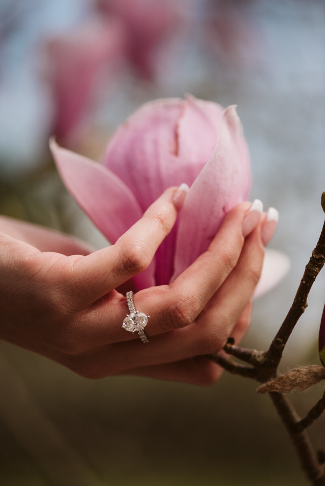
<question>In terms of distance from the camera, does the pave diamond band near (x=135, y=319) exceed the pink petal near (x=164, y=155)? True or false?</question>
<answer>false</answer>
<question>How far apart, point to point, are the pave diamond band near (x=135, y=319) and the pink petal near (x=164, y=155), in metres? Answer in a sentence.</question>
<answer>Going straight from the pave diamond band near (x=135, y=319) to the pink petal near (x=164, y=155) covers 0.068 m.</answer>
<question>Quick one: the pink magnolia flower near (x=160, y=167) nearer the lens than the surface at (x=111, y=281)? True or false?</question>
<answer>false</answer>
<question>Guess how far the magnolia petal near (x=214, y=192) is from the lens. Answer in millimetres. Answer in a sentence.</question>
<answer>From the lens, the magnolia petal near (x=214, y=192) is about 216 mm away.</answer>
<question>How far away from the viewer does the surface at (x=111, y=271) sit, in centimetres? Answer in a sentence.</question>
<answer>Seen from the camera, the surface at (x=111, y=271) lies at a depth of 19.9 cm.</answer>
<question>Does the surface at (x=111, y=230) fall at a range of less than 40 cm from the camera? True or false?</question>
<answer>true</answer>
